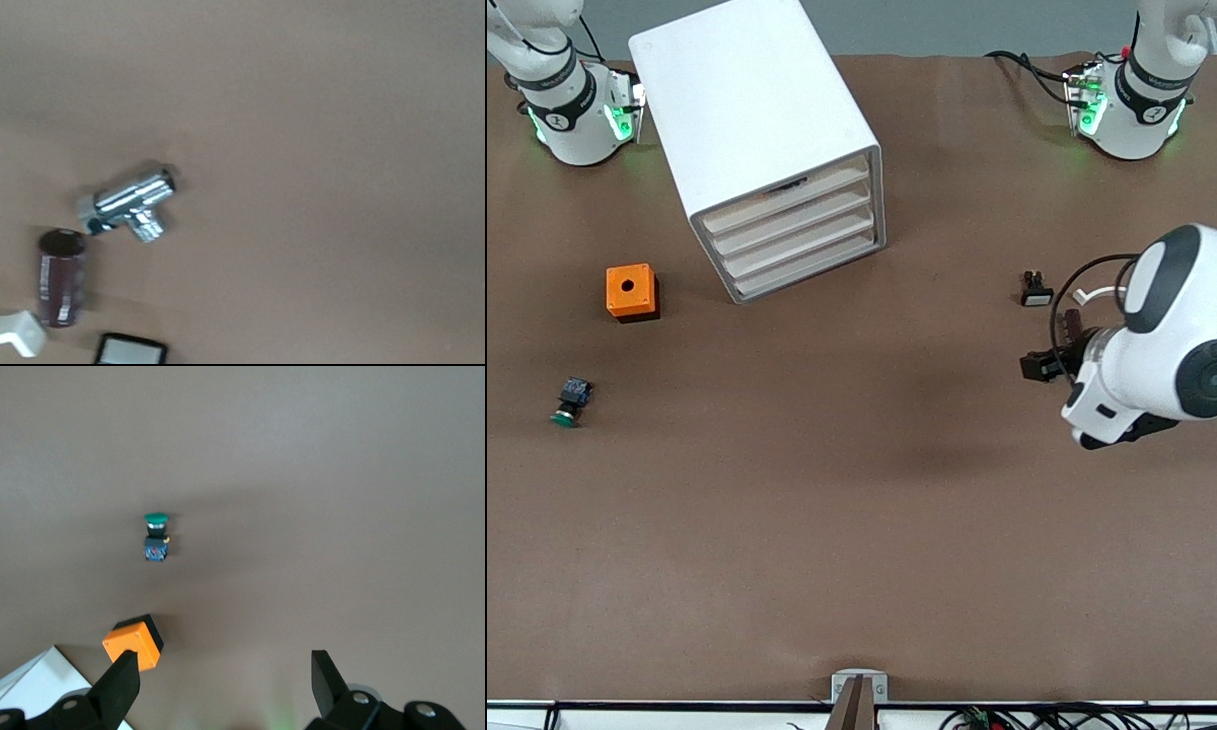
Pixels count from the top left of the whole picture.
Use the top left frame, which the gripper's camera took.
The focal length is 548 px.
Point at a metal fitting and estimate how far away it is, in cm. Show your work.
Position in the image: (134, 204)
Edges: (120, 184), (145, 241)
Size in the image = sqrt((145 - 120)**2 + (241 - 184)**2) = 62 px
Real size ~ 3.8 cm
Distance from the camera = focal length * real size / size in the image = 548 * 3.8 / 62 = 33.6 cm
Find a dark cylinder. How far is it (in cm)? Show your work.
Position in the image: (61, 277)
Edges: (62, 228), (62, 328)
Size in the image = 328 - 228 = 100 px
Real size ~ 6.7 cm
Distance from the camera = focal length * real size / size in the image = 548 * 6.7 / 100 = 36.7 cm
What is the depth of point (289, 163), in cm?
31.5
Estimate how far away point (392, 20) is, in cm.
26.8
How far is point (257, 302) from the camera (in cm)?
37.5
